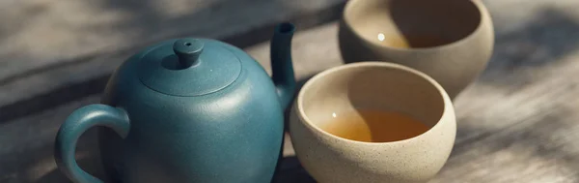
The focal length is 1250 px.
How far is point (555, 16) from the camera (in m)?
0.792
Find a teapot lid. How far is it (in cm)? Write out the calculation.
Location: (188, 67)
Edge pixels: (139, 69), (240, 65)
Size in pixels = √((240 - 139)² + (69 - 65)²) = 101 px
Real size ≈ 4.9 cm
Depth = focal length · real size / size in pixels = 1250 · 4.9 / 101 = 60.6 cm
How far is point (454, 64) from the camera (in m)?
0.663
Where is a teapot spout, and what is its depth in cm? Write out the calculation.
Location: (283, 63)
Edge pixels: (281, 23), (285, 107)
Size in pixels = √((285 - 281)² + (107 - 23)²) = 84 px
Real size ≈ 4.4 cm
Depth = focal length · real size / size in pixels = 1250 · 4.4 / 84 = 65.5 cm
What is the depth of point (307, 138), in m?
0.607
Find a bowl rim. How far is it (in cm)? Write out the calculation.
Location: (388, 65)
Edge pixels: (297, 100), (452, 102)
Size in pixels = √((452 - 297)² + (102 - 100)²) = 155 px
Real size ≈ 7.6 cm
Depth = focal length · real size / size in pixels = 1250 · 7.6 / 155 = 61.3 cm
